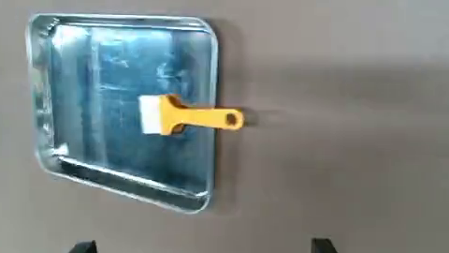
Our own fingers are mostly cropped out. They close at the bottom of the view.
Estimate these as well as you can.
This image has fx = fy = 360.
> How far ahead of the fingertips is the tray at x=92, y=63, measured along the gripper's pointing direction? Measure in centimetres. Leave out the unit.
29.3
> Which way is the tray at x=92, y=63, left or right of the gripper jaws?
left
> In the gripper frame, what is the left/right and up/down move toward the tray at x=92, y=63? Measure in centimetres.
left by 15.7, up by 8.3
